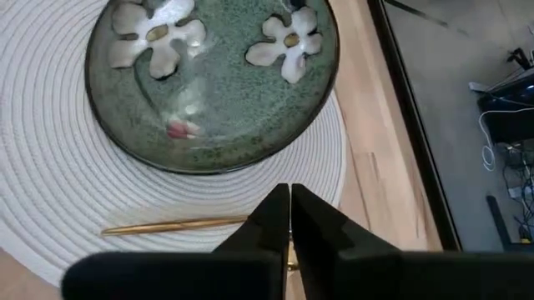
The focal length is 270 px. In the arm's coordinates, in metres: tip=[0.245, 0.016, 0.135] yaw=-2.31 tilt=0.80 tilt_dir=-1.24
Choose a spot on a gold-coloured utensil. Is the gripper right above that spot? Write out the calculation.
Gold-coloured utensil: pixel (201, 223)
Where the gripper would land: (201, 221)
Offset right in the picture ≈ 0.001 m
Offset up in the picture ≈ -0.001 m
Picture right, in the arm's axes = (cos(yaw), sin(yaw)) = (cos(-2.31), sin(-2.31)) = (-0.674, -0.739)
Picture up, in the arm's axes = (-sin(yaw), cos(yaw)) = (0.739, -0.674)
Move = offset right × picture right + offset up × picture up = 0.001 × (-0.674, -0.739) + (-0.001) × (0.739, -0.674) = (-0.001, 0.000) m
Target = tip + move = (0.245, 0.016) + (-0.001, 0.000) = (0.244, 0.016) m
Length of the move = √((-0.001)² + 0.000²) = 0.001 m
Lined up (within 0.02 m)? 0.001 < 0.02, so yes
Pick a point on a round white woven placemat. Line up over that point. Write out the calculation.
Round white woven placemat: pixel (78, 190)
Where the gripper would land: (201, 221)
Offset right in the picture ≈ -0.095 m
Offset up in the picture ≈ 0.020 m
Picture right, in the arm's axes = (cos(yaw), sin(yaw)) = (cos(-2.31), sin(-2.31)) = (-0.674, -0.739)
Picture up, in the arm's axes = (-sin(yaw), cos(yaw)) = (0.739, -0.674)
Move = offset right × picture right + offset up × picture up = -0.095 × (-0.674, -0.739) + 0.020 × (0.739, -0.674) = (0.079, 0.057) m
Target = tip + move = (0.245, 0.016) + (0.079, 0.057) = (0.324, 0.073) m
Length of the move = √(0.079² + 0.057²) = 0.097 m
Lined up already (within 0.02 m)? 0.097 ≥ 0.02, so no
